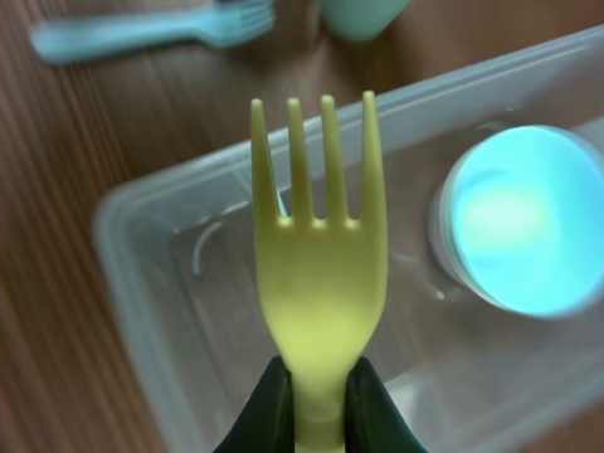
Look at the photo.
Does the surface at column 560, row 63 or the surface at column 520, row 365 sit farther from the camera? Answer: The surface at column 520, row 365
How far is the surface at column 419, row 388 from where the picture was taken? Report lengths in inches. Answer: 11.6 inches
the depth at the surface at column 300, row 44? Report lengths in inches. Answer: 11.9 inches
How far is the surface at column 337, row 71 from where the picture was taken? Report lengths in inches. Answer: 12.0 inches
